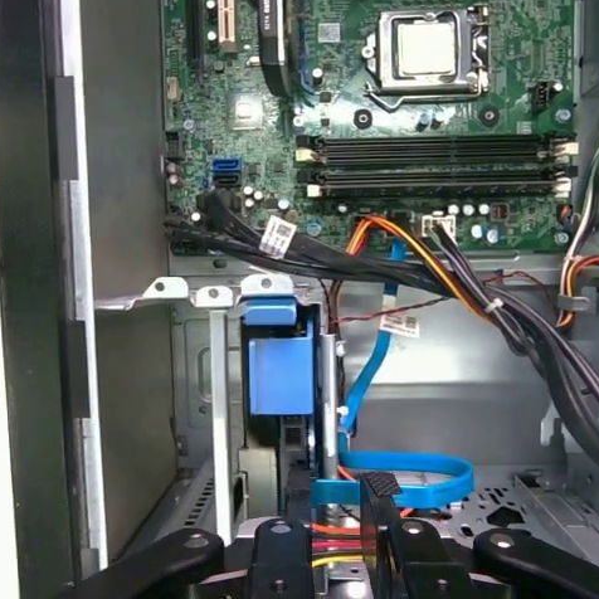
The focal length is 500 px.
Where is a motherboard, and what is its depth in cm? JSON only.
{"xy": [417, 111], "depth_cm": 29.8}
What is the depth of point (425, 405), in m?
0.33
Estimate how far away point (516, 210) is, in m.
0.30
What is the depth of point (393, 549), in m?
0.11
